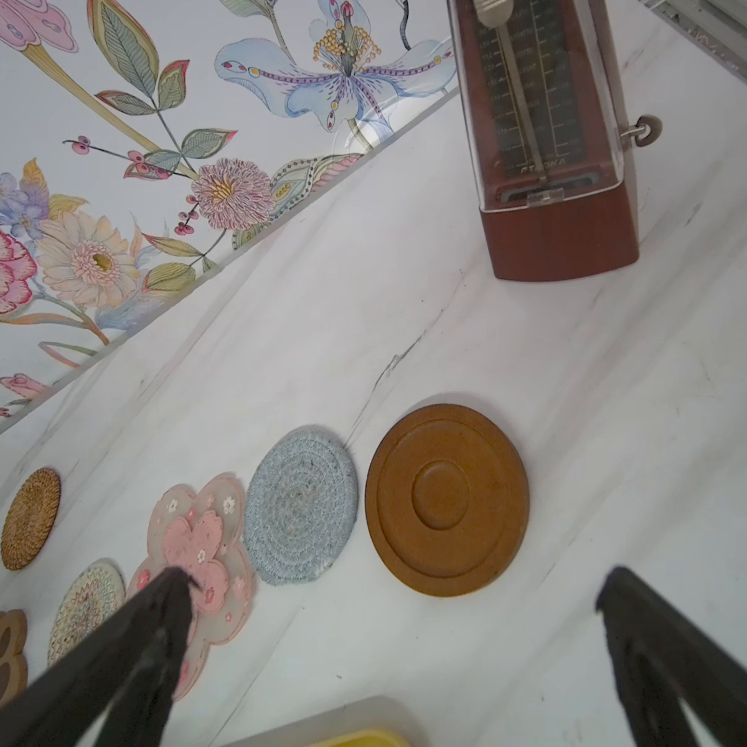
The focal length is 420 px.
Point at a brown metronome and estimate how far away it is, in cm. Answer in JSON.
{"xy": [537, 63], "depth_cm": 18.9}
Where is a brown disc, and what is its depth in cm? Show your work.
Location: (446, 486)
Edge pixels: (365, 500), (528, 500)
Span in pixels = 528 − 365 = 163 px
Actual span ≈ 10.7 cm
Distance from the camera = focal length × actual span ÷ span in pixels = 420 × 10.7 ÷ 163 = 27.6 cm
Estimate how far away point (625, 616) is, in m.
0.09
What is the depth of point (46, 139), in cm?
39.4
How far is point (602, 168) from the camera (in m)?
0.22
